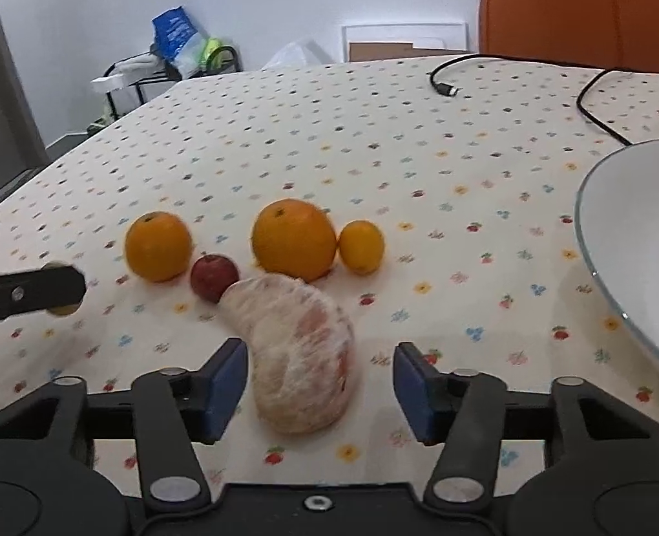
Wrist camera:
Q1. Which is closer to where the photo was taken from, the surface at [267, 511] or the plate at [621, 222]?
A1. surface at [267, 511]

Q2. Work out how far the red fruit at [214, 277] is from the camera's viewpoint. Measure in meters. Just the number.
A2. 0.230

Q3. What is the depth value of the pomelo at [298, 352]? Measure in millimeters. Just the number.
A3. 168

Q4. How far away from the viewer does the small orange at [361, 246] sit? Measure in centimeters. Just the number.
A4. 23.1

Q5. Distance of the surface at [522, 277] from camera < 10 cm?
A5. no

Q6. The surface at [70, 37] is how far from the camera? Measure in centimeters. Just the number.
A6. 209.4

